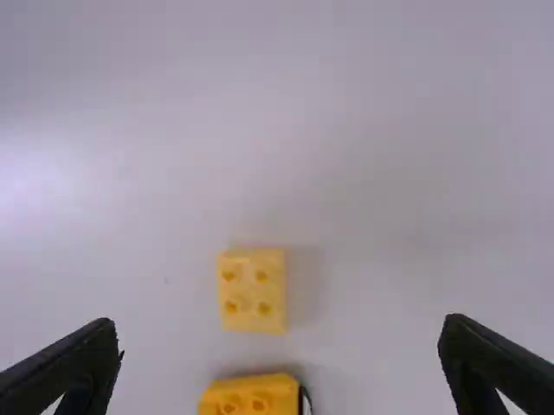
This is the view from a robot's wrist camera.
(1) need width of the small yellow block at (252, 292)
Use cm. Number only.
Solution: 3.4
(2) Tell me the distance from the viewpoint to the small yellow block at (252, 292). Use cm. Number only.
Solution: 16.9
